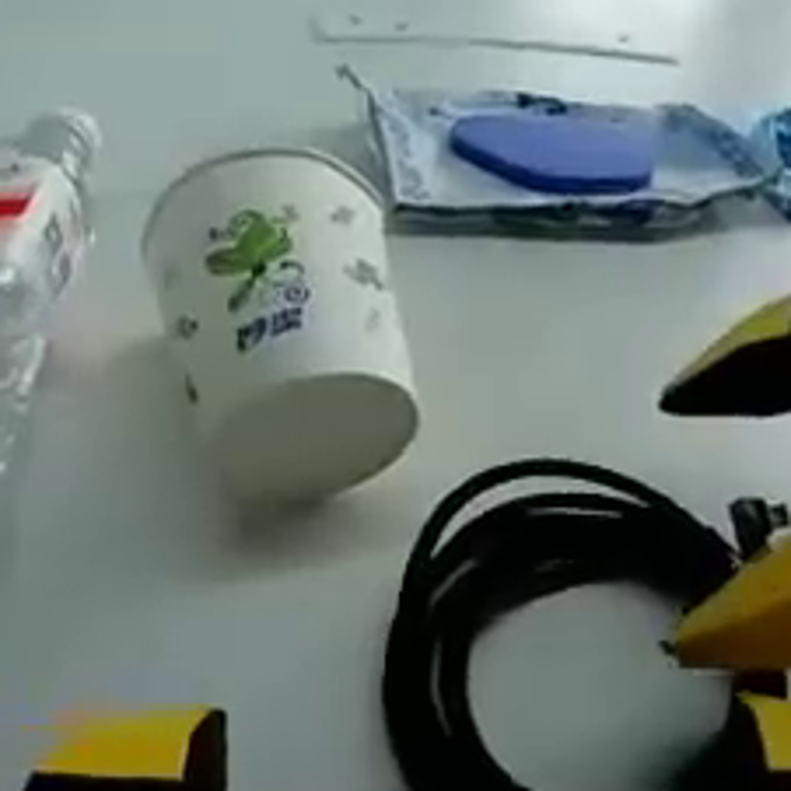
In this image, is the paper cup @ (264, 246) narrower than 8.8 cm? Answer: yep
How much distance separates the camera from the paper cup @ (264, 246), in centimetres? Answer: 17.6
